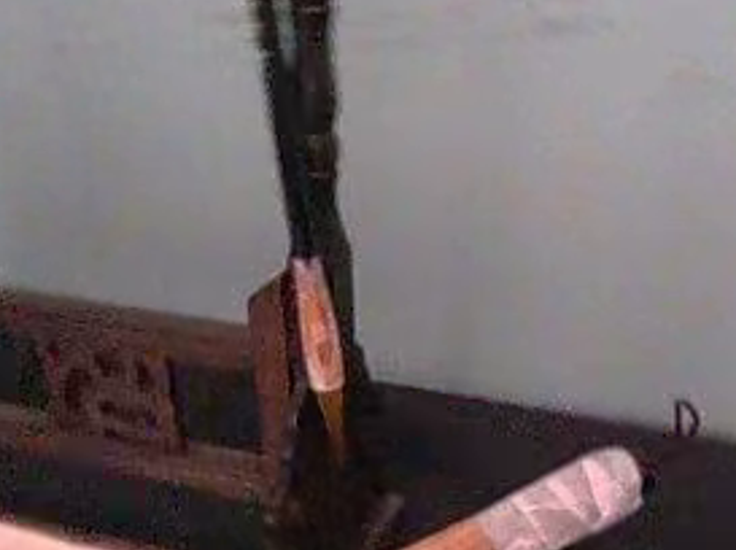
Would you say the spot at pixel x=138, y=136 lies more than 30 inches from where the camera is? nope
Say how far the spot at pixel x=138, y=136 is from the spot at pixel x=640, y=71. ~22.7 centimetres
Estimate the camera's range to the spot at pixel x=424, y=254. ~46.3 centimetres
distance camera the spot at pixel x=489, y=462 ~42.4 centimetres
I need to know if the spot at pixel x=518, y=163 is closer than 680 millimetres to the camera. yep
